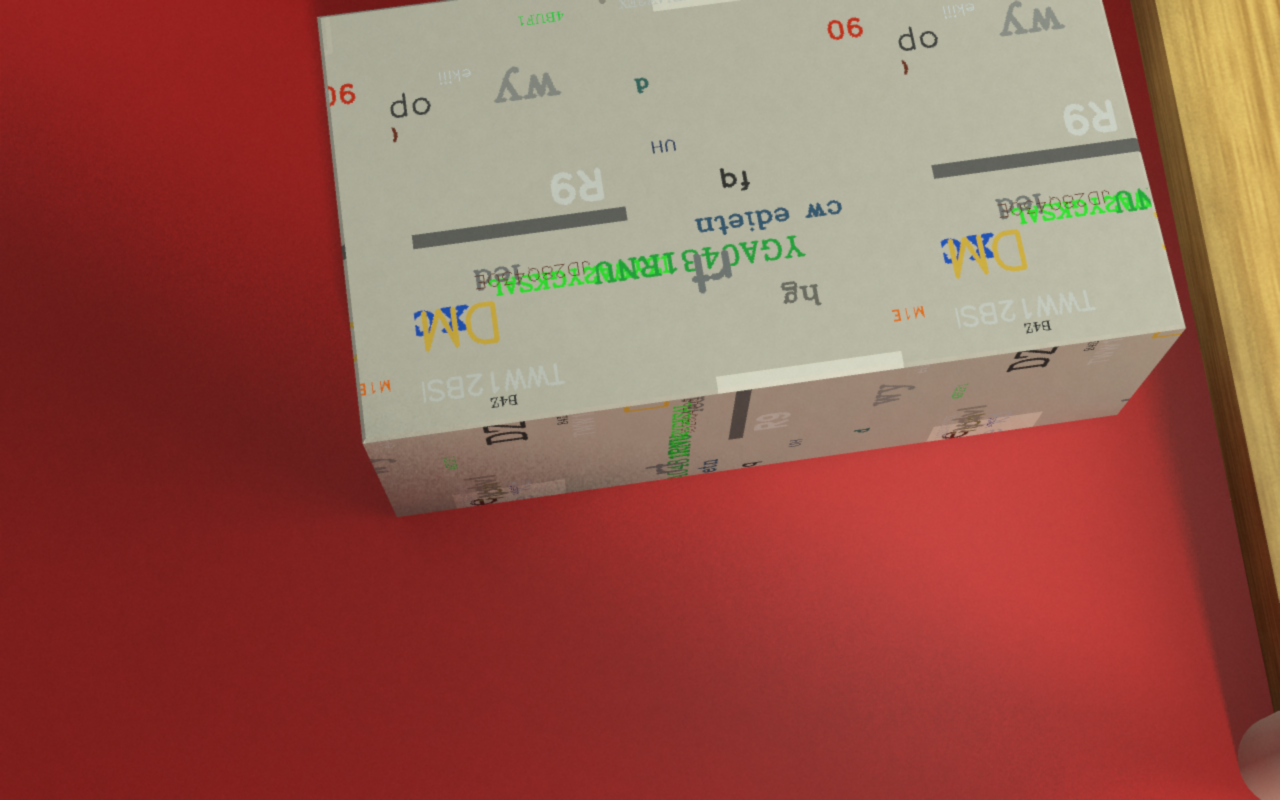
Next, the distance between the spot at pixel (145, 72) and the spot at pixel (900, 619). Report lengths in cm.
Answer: Approximately 22.9 centimeters
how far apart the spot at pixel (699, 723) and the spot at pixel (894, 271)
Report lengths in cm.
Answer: Approximately 11.0 centimeters
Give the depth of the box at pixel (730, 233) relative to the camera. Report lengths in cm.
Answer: Approximately 39.1 centimeters
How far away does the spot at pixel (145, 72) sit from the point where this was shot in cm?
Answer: Approximately 46.9 centimeters
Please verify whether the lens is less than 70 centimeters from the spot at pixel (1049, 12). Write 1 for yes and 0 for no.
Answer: 1
